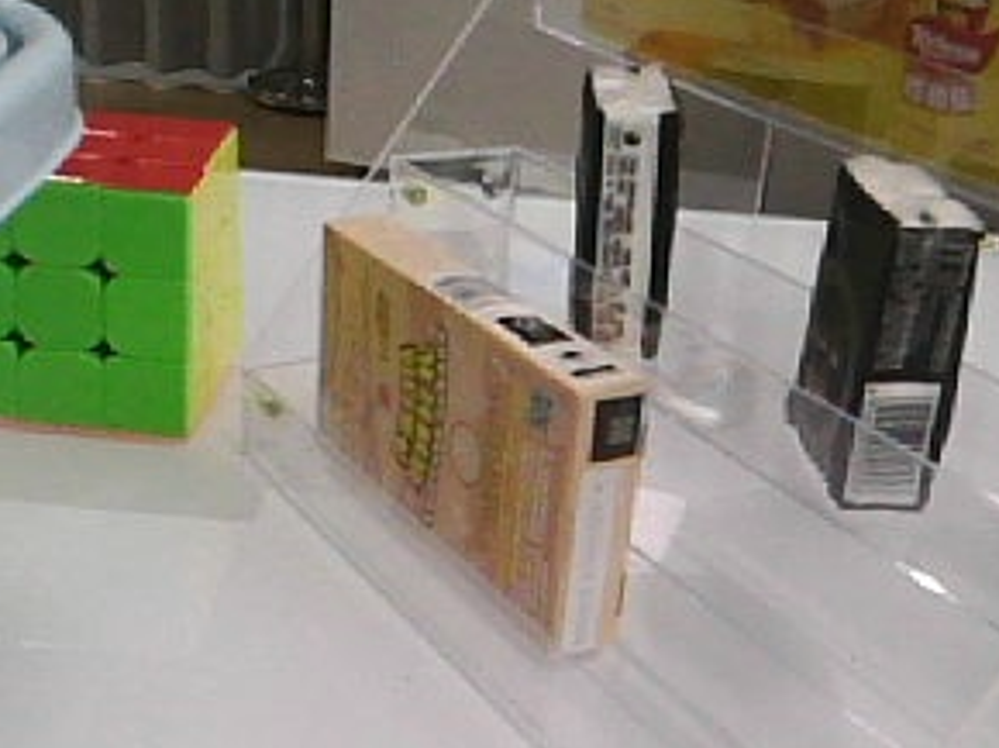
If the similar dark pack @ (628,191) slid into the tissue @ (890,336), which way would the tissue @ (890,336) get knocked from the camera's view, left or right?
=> Right
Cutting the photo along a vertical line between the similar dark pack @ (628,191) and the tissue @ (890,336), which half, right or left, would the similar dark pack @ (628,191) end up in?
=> Left
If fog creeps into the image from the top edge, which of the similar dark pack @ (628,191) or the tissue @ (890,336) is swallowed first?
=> The similar dark pack
